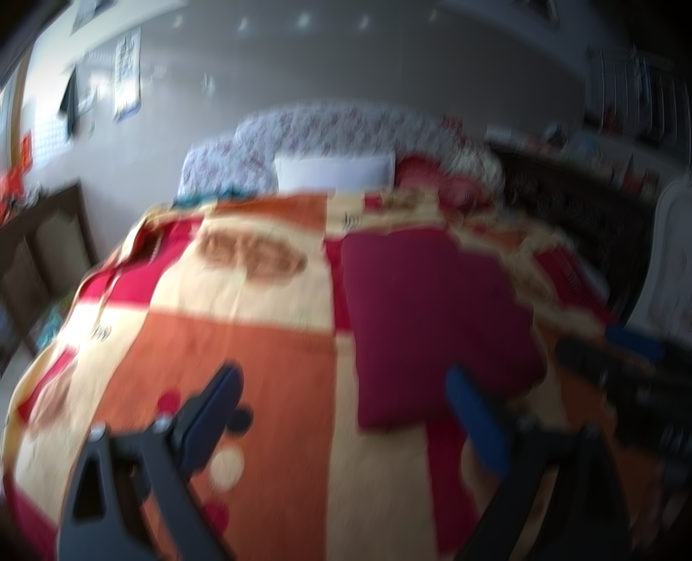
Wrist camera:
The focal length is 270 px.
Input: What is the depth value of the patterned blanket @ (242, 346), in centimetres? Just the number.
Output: 27.4
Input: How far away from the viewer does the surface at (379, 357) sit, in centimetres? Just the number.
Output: 21.0
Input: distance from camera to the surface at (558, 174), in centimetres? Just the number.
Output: 77.4
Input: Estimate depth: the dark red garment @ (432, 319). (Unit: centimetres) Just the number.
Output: 22.3
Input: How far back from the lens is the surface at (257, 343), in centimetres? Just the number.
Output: 27.7
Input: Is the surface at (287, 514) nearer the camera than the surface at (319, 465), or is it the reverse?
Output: surface at (287, 514)
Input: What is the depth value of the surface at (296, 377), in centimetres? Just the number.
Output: 24.9
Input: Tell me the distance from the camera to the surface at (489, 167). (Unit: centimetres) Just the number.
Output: 93.6
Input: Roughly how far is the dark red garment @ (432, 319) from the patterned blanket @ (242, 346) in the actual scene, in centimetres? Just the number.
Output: 19.9
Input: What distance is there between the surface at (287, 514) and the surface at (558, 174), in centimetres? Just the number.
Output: 131.7
